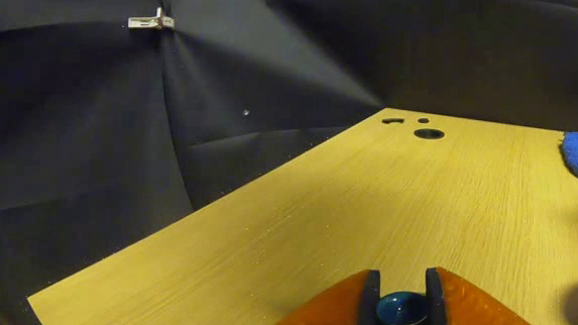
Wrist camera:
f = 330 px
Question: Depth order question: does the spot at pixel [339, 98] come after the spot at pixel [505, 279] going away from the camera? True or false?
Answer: true

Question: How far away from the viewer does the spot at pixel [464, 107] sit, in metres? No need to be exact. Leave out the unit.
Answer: 0.59

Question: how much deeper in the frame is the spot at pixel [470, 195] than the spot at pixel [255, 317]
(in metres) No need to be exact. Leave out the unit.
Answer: 0.14

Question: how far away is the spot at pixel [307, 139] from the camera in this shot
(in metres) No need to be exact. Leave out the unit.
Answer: 0.82

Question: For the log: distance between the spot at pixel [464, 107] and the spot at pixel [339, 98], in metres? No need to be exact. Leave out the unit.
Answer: 0.29

